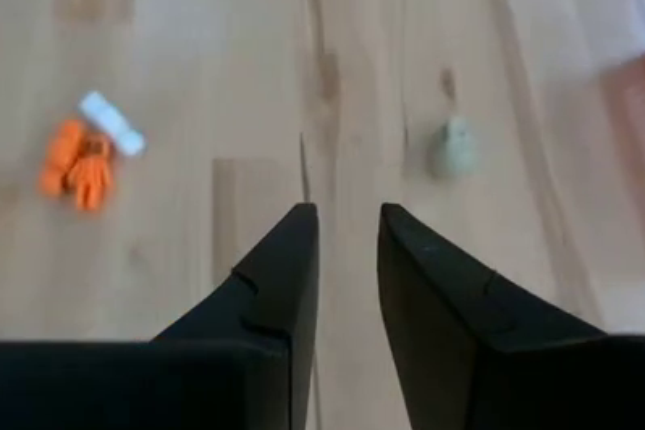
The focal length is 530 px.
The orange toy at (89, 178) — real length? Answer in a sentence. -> The length of the orange toy at (89, 178) is about 3.2 cm.
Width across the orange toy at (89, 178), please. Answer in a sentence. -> The real width of the orange toy at (89, 178) is roughly 1.8 cm.
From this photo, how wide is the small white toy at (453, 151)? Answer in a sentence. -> Width-wise, the small white toy at (453, 151) comes in at 2.2 cm.
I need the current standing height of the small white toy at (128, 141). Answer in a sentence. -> In this pose, the height of the small white toy at (128, 141) is 1.5 cm.
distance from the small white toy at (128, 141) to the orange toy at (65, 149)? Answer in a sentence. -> The 3D distance between the small white toy at (128, 141) and the orange toy at (65, 149) comes to 2.8 cm.
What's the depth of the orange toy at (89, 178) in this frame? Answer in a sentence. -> The distance from the camera to the orange toy at (89, 178) is 23.9 cm.
